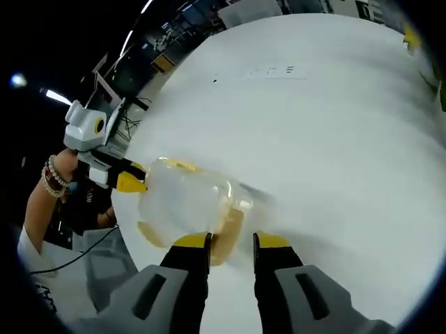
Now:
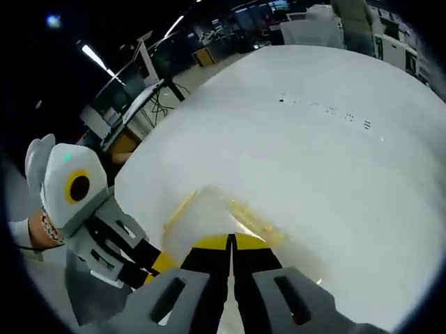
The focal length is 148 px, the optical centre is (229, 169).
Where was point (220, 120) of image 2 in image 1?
[174, 115]
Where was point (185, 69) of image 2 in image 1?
[149, 79]
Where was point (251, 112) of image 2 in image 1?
[194, 99]
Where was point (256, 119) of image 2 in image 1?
[198, 103]
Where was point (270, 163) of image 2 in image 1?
[209, 131]
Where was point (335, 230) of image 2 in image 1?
[270, 165]
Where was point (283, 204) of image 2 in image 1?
[221, 158]
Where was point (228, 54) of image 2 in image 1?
[186, 53]
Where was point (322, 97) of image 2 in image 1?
[250, 64]
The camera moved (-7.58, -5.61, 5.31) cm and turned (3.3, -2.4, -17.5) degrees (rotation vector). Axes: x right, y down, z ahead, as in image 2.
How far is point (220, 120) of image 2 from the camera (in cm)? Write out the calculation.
Match in image 1: (174, 115)
Lens distortion: too large to triangulate
Depth by eye ≈ 38.4 cm
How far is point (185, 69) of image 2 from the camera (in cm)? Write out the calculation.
Match in image 1: (149, 79)
Lens distortion: too large to triangulate
Depth by eye ≈ 426.4 cm
